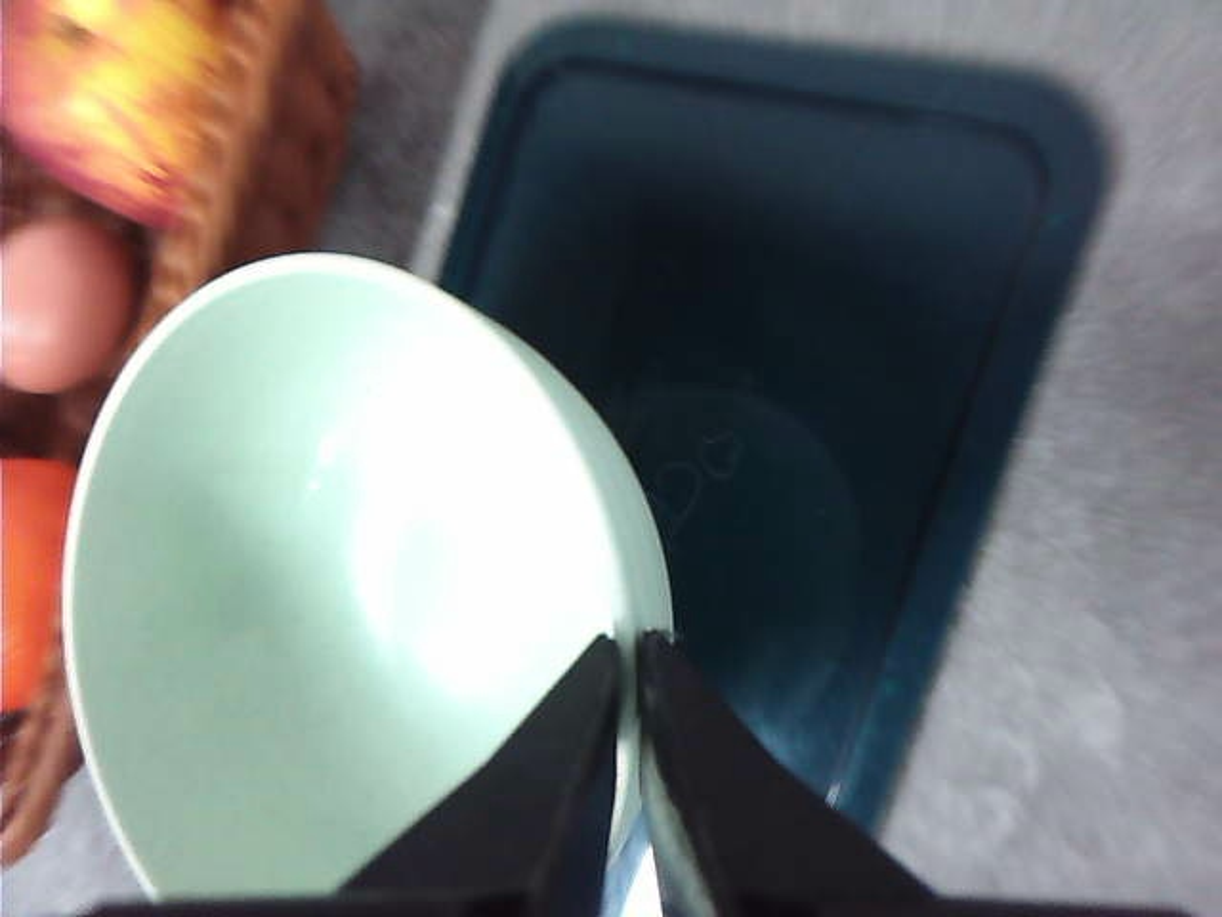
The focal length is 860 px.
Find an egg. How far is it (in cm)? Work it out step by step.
Position in the image: (69, 272)
Edge pixels: (67, 218), (67, 388)
Apparent size = 388 - 218 = 170 px
True size ≈ 5.4 cm
Distance from the camera = focal length · true size / apparent size = 860 · 5.4 / 170 = 27.3 cm
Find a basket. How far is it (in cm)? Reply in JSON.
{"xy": [281, 100], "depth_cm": 23.6}
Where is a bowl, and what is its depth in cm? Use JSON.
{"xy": [354, 526], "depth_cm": 19.0}
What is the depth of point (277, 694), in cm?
18.8
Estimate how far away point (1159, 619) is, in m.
0.174
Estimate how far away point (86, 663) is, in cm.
16.9
